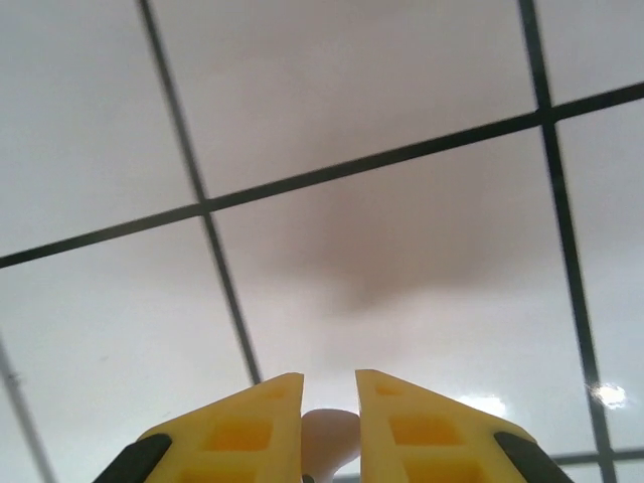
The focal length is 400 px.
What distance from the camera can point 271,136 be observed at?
0.116 metres

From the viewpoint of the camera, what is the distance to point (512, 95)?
10.3 centimetres

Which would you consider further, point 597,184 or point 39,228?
point 39,228

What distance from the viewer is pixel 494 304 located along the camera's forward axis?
4.49 inches

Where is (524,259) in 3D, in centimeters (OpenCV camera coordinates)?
(5.7, 0.4, 11.0)

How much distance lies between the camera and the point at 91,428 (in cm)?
15.0

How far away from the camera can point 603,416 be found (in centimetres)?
11.4

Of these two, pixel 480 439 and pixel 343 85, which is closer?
pixel 480 439

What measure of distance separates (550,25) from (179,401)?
16.0 centimetres

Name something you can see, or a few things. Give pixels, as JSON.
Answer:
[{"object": "small pale pinkish-lilac earbud", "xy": [330, 438]}]

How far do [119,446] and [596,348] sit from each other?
0.165 m

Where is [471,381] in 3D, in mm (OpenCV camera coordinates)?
(45, 41, 119)

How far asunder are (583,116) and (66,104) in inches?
5.97

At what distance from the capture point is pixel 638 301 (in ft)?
0.351

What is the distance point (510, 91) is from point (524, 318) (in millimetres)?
63

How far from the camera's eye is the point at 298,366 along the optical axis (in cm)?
12.9

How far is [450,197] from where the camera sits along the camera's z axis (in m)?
0.111
